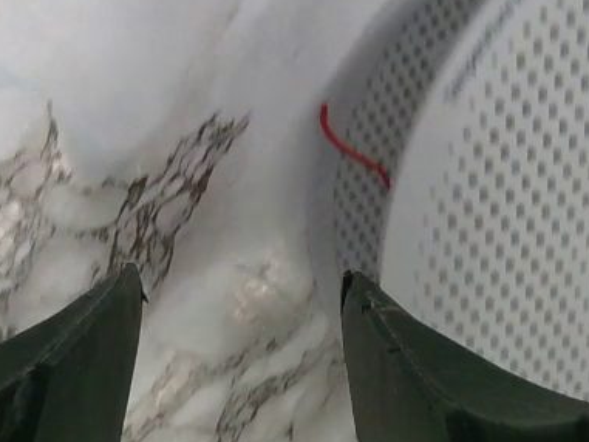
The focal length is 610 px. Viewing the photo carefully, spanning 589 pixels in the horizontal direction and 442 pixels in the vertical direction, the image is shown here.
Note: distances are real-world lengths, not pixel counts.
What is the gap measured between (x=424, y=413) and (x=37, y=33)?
5.87 inches

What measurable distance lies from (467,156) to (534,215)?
0.075 ft

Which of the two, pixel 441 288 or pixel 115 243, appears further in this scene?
pixel 115 243

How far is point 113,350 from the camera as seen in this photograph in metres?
0.118

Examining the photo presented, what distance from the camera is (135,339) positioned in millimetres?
137

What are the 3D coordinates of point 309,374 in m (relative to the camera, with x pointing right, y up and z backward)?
(0.005, -0.055, -0.216)

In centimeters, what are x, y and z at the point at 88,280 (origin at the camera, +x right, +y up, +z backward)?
(-6.5, -1.9, -18.9)

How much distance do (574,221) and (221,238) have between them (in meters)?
0.103

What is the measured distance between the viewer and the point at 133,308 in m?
0.135

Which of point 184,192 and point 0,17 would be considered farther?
point 184,192

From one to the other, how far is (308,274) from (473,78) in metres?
0.097

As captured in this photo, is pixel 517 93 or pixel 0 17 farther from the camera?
pixel 0 17

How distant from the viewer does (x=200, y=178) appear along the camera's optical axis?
0.188 meters

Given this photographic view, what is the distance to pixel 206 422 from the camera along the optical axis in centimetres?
21.3

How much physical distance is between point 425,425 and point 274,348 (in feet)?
0.464

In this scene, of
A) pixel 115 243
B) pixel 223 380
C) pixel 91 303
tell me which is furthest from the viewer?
pixel 223 380

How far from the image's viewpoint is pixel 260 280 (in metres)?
0.202

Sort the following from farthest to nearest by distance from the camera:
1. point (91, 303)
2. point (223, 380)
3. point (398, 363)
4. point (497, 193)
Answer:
point (223, 380), point (497, 193), point (91, 303), point (398, 363)

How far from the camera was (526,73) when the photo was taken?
0.131 meters

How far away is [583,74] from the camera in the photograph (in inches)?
5.27

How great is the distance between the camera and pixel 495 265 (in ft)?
0.468

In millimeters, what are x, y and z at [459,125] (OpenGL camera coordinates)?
(35, 20, -131)

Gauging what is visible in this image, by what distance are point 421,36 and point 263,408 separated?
0.136 meters
